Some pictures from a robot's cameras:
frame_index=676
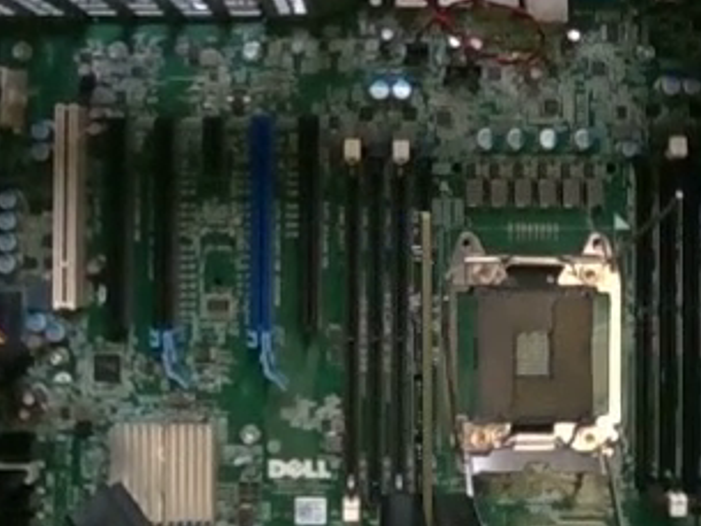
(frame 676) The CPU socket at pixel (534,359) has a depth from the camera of 15.4 in.
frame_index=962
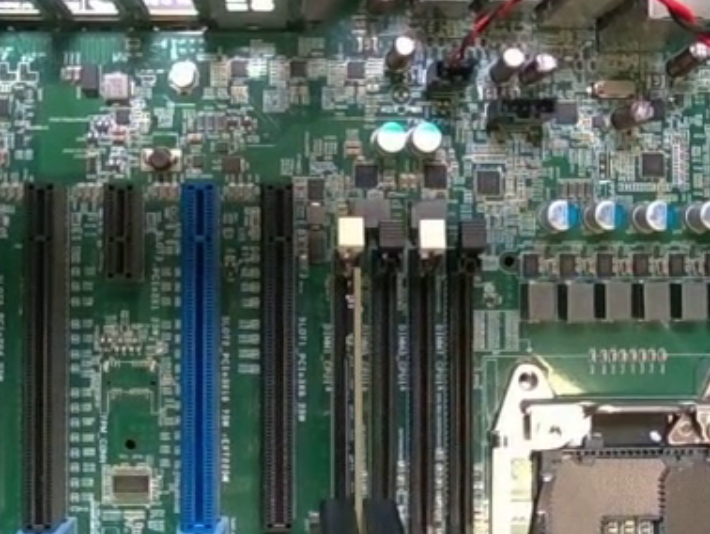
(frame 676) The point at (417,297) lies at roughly 15.4 in from the camera.
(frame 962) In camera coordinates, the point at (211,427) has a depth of 7.7 in.
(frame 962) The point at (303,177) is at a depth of 7.9 in.
